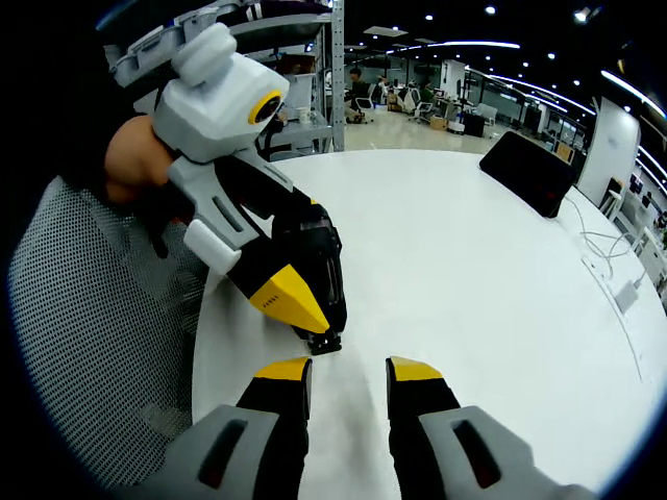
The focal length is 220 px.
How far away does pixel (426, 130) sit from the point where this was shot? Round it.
3.45 metres
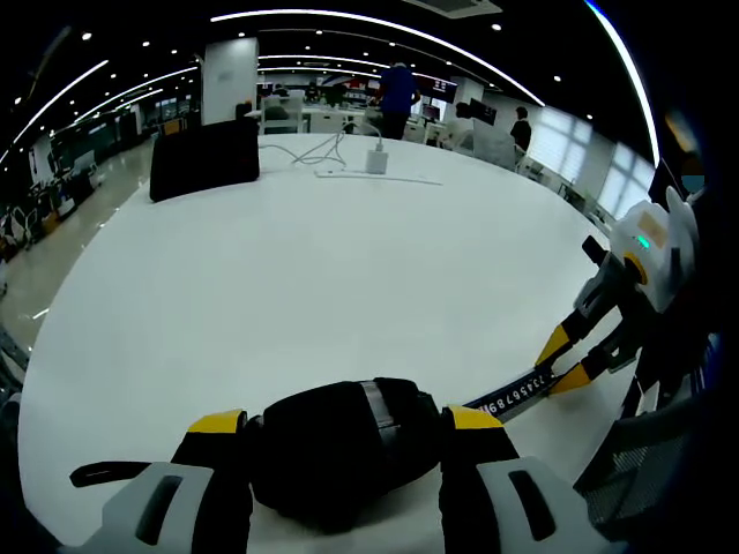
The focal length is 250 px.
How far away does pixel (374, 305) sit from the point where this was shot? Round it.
0.22 metres
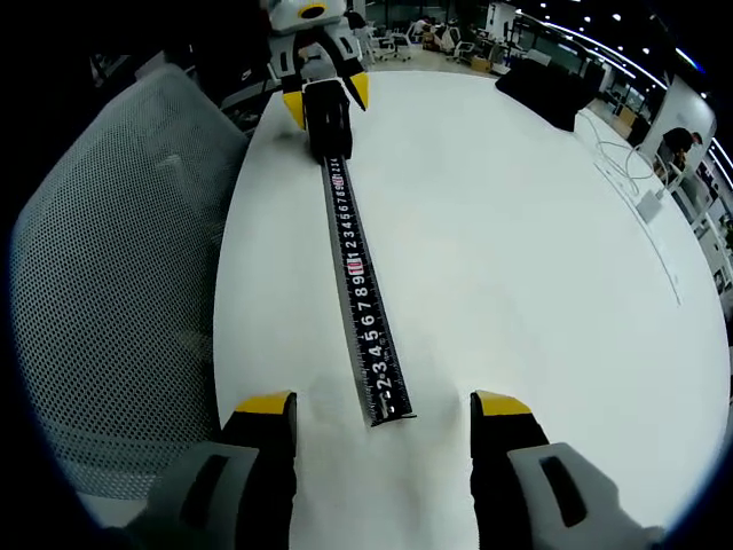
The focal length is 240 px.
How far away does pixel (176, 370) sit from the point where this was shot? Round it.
0.13 metres
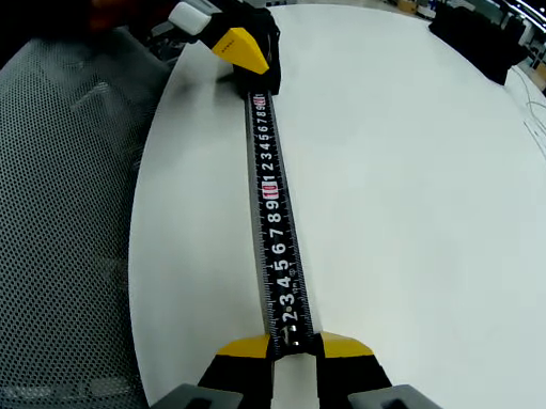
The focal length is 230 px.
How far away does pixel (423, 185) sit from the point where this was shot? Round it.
0.16 metres
